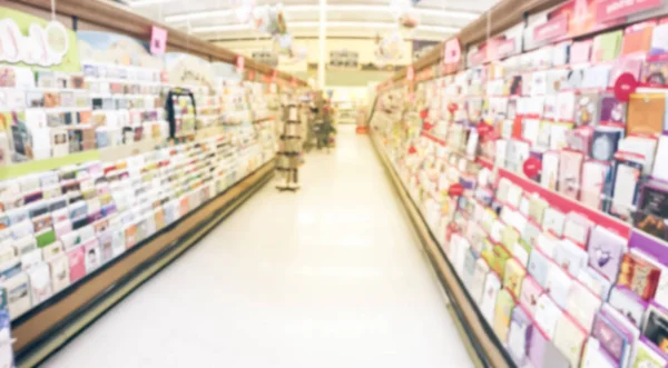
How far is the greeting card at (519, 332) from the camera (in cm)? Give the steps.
Edges: (522, 308), (514, 361)
Real size ~ 24.7 cm
Size in pixels = sqrt((522 - 514)**2 + (361 - 308)**2) = 54 px
Focal length ~ 450 px
Depth = focal length * real size / size in pixels = 450 * 24.7 / 54 = 205.8 cm
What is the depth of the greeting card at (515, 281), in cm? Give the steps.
Edges: (509, 258), (517, 298)
Real size ~ 19.8 cm
Size in pixels = sqrt((517 - 509)**2 + (298 - 258)**2) = 41 px
Depth = focal length * real size / size in pixels = 450 * 19.8 / 41 = 217.3 cm
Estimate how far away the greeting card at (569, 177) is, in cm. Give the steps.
Edges: (572, 150), (567, 196)
Real size ~ 17.4 cm
Size in pixels = sqrt((572 - 567)**2 + (196 - 150)**2) = 46 px
Depth = focal length * real size / size in pixels = 450 * 17.4 / 46 = 170.2 cm
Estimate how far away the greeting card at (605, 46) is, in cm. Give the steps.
Edges: (607, 32), (607, 61)
Real size ~ 9.4 cm
Size in pixels = 61 - 32 = 29 px
Depth = focal length * real size / size in pixels = 450 * 9.4 / 29 = 145.9 cm
